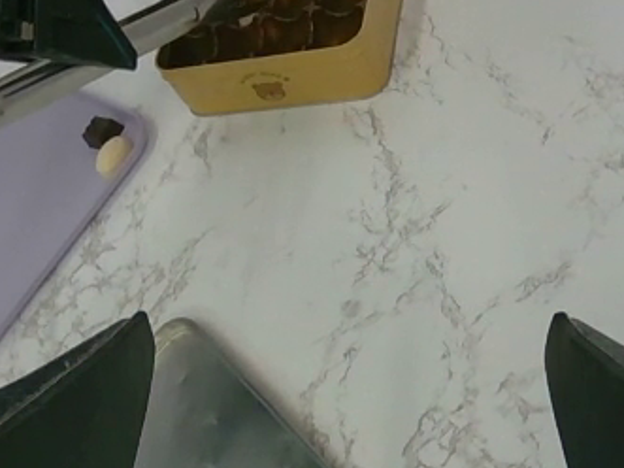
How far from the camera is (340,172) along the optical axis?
1.773 ft

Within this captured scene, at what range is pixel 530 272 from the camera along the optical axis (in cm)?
44.4

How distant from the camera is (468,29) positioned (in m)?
0.561

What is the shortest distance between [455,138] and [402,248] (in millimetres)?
91

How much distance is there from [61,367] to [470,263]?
37.4 cm

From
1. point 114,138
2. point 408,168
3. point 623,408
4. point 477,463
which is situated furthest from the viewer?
point 114,138

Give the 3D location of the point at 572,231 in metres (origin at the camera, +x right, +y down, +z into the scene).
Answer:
(0.161, -0.002, 0.446)

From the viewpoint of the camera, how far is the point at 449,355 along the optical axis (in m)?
0.439

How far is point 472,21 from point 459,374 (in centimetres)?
28.3

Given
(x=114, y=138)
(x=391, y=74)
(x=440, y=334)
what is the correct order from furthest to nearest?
(x=114, y=138), (x=391, y=74), (x=440, y=334)

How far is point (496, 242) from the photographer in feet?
1.521

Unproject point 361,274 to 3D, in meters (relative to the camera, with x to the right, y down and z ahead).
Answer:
(0.033, 0.027, 0.492)

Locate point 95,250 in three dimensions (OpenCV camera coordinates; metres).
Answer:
(-0.173, 0.013, 0.601)

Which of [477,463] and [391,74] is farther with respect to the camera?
[391,74]

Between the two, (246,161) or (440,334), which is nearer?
(440,334)

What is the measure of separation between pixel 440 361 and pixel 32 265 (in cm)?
35.6

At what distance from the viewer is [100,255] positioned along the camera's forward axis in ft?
1.951

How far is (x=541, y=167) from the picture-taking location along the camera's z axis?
0.477 meters

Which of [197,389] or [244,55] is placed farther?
[244,55]

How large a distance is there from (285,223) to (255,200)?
36mm

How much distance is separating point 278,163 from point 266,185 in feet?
0.069

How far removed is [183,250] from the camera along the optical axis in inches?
22.19

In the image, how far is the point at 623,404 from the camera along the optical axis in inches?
4.10
